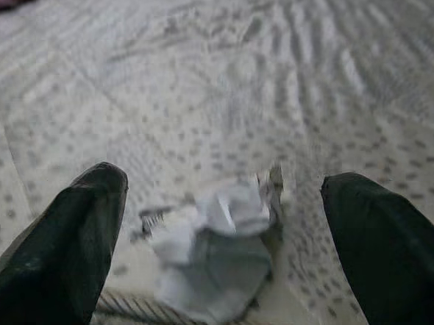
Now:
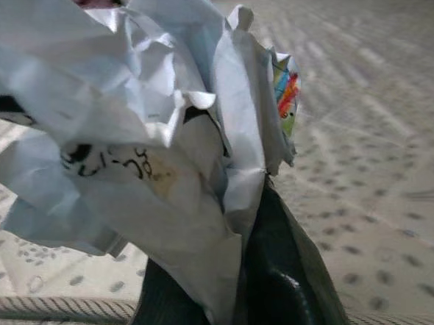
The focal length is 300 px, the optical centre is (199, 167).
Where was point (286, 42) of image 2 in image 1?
[341, 2]
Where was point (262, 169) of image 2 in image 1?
moved
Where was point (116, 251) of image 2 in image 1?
on the gripper
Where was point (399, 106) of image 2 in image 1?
out of view
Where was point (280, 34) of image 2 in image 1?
out of view
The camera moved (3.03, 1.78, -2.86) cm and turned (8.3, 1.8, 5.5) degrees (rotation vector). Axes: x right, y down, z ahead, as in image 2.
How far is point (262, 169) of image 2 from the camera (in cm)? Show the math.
Match in image 1: it moved, so can't triangulate
Estimated depth ~ 6.5 cm
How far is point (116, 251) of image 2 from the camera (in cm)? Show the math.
Match in image 1: it moves with the camera, so can't triangulate
Estimated depth ~ 7.0 cm
